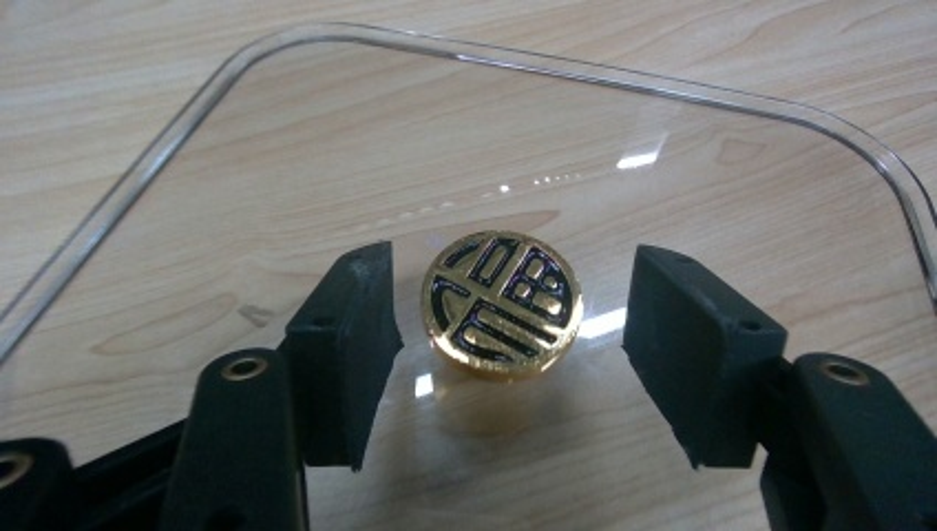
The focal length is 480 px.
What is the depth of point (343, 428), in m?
0.073
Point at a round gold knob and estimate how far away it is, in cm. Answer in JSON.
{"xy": [502, 295], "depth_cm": 9.8}
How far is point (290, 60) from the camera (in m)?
0.191
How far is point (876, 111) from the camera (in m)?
0.183
